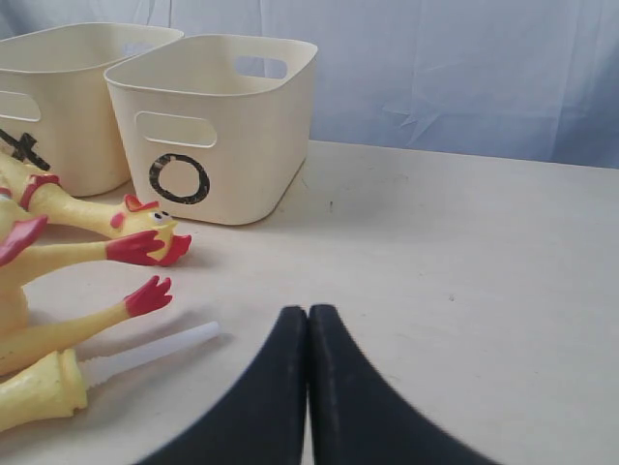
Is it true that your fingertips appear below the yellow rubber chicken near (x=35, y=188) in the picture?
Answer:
Yes.
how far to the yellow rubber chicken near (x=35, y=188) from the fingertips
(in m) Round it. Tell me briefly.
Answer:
The yellow rubber chicken near (x=35, y=188) is 0.42 metres away.
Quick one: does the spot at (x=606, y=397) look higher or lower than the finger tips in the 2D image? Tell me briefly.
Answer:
The spot at (x=606, y=397) is lower in the 2D image.
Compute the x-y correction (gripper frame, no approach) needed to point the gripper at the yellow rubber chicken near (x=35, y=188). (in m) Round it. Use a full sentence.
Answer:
It's 0.25 metres left and 0.06 metres down in the gripper's frame.
